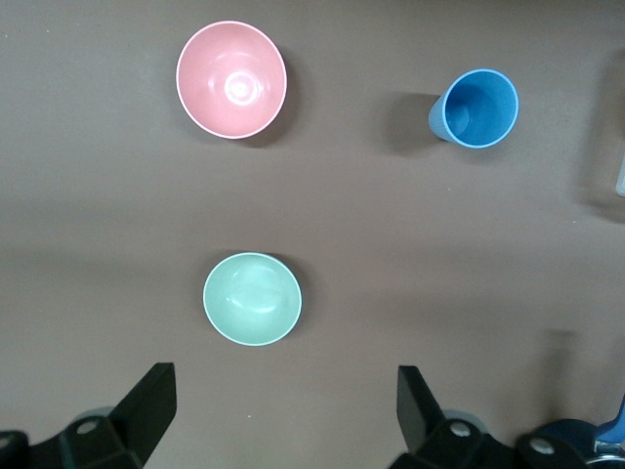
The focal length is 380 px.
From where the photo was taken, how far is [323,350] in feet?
1.907

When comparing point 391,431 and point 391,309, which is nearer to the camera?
point 391,309

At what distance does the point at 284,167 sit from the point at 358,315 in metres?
0.243

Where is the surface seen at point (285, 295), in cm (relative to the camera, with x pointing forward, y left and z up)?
(55.6, 4.3, -8.7)

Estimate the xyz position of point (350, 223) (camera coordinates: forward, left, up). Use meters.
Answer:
(0.541, -0.050, 0.018)

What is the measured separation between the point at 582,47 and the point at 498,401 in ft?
1.705

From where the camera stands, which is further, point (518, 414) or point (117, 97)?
point (518, 414)

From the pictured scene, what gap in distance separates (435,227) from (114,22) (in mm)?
515

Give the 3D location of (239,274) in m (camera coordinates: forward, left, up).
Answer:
(0.551, 0.109, -0.055)

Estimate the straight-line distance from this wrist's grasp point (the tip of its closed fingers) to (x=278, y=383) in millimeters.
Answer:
466

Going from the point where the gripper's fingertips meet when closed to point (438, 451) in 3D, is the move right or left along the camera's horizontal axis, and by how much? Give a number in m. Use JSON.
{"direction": "right", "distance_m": 0.042}

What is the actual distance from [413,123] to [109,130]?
42.1cm

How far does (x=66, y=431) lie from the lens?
4.10 inches

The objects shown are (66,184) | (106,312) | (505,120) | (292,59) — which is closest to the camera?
(505,120)

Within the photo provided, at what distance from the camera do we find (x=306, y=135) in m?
0.519

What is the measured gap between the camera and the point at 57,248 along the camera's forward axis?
0.559 meters

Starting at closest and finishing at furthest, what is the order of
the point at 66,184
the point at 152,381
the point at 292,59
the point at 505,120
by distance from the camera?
the point at 152,381 → the point at 505,120 → the point at 292,59 → the point at 66,184

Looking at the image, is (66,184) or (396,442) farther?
(396,442)

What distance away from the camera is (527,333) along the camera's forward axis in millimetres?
567

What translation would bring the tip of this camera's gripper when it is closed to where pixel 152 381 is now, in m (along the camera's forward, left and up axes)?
(-0.032, 0.046, 0.009)

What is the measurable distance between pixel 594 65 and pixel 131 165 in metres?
0.641

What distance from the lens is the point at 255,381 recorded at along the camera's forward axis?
0.595 metres

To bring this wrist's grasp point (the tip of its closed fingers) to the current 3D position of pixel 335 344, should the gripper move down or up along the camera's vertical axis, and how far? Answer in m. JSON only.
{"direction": "down", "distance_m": 0.106}

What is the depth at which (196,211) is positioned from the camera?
0.544m

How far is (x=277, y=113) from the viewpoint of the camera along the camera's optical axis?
0.514m

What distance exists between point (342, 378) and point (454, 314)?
0.199m

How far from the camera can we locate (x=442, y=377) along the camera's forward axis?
0.585 metres
